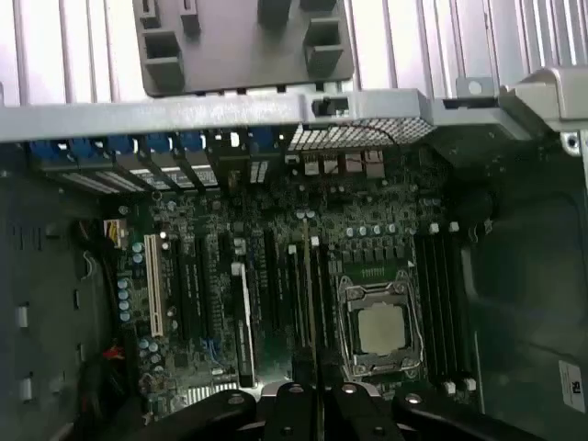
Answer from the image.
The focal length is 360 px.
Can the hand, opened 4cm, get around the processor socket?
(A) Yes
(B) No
(B)

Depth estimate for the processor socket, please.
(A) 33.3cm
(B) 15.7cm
(A)

